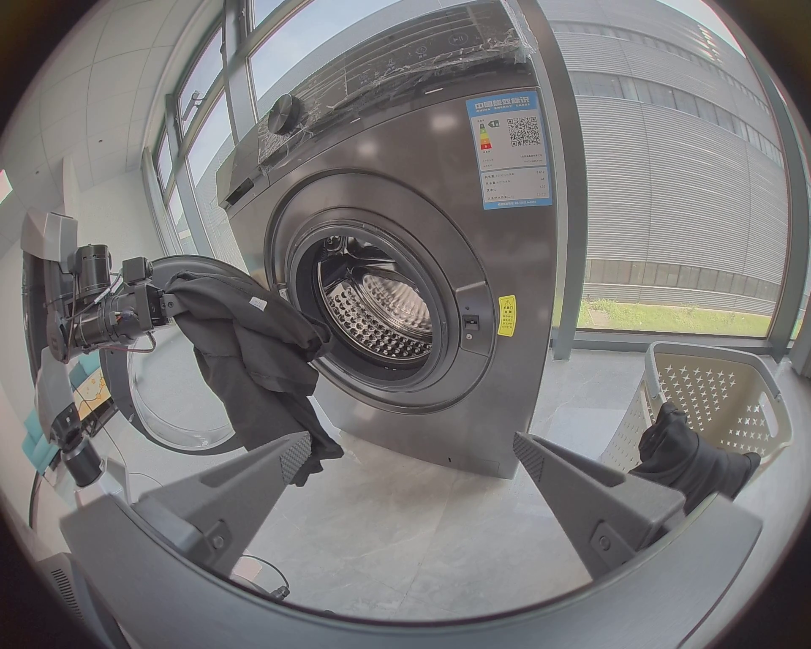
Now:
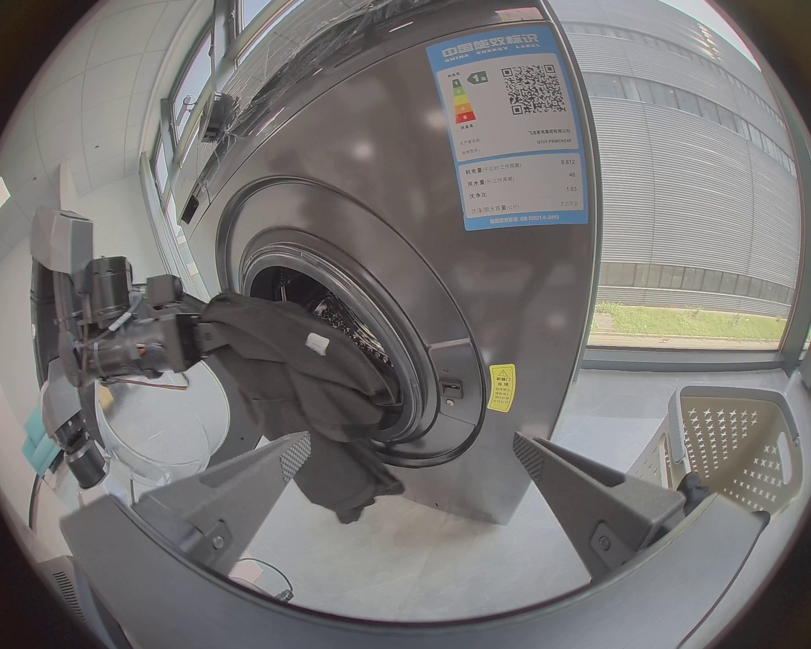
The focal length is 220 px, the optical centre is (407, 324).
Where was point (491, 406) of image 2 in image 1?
[500, 332]
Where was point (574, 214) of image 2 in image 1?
[544, 199]
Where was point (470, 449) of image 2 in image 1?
[482, 380]
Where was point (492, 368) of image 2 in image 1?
[500, 299]
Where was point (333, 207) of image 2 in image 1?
[393, 193]
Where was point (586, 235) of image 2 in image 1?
[553, 211]
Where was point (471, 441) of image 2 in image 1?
[483, 372]
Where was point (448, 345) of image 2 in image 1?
[470, 287]
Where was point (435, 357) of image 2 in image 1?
[460, 298]
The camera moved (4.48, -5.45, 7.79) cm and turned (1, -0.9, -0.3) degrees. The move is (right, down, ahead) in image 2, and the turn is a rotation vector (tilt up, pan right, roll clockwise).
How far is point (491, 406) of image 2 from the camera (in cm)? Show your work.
Match in image 1: (500, 332)
Lens distortion: small
Without the rotation = (500, 332) rotated by (-1, 0.9, 0.3) degrees = (504, 336)
Shift in y = 336 - 406 = -70 px
Pixels from centre = 336 - 324 = 12 px
Depth = (focal length * move down - pixels from centre * move ahead) / shift = (220 * (-5.45) - 12 * 7.79) / (-70) = (-1199 - 93.48) / (-70) = -1292.48 / (-70) = 18.5 cm
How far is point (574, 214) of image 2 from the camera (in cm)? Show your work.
Match in image 1: (544, 199)
Lens distortion: too large to triangulate
Depth by eye ≈ 8.6 cm
